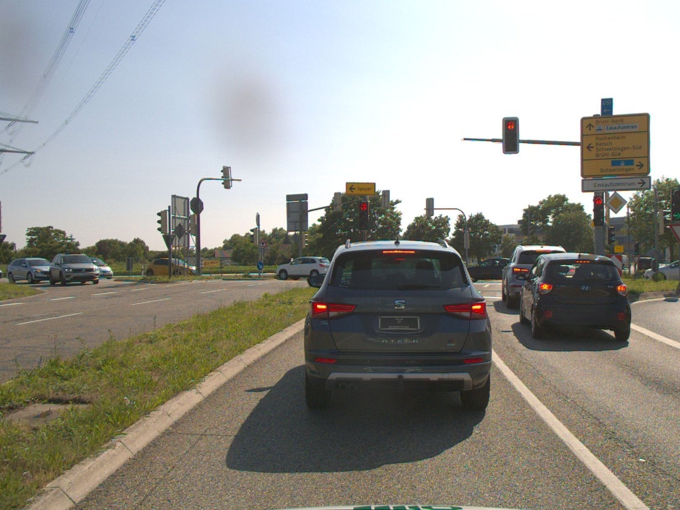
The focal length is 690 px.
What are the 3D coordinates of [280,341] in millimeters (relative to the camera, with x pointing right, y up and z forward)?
(-971, -1363, 11348)

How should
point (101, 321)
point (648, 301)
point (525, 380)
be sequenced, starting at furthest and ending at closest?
point (648, 301) > point (101, 321) > point (525, 380)

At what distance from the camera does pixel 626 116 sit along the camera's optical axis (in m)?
25.6

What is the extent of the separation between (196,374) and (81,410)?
1811 millimetres

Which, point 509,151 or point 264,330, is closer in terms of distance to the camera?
point 264,330

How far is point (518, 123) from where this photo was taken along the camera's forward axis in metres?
26.6

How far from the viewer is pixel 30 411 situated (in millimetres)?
6073

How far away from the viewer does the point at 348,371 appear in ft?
19.7

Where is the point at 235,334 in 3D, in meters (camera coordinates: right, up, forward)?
(-1.65, -1.20, 10.98)

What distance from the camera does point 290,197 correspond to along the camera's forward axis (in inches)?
2166

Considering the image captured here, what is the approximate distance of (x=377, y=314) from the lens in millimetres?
5752

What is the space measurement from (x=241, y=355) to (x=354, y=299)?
3.77 metres

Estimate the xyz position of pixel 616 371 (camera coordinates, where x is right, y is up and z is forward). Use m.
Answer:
(3.53, -1.42, 8.62)

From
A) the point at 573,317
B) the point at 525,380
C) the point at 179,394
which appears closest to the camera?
the point at 179,394

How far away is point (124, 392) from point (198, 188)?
3374cm

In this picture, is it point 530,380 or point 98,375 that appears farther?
point 530,380

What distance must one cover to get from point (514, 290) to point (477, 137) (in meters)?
10.8

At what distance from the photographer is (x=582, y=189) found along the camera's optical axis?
26.3 metres

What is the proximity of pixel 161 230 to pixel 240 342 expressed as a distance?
26336 millimetres

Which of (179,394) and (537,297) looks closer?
(179,394)

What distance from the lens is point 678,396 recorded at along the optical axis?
7138 millimetres

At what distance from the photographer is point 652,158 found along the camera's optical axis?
2520 centimetres

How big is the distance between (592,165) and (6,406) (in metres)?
24.1
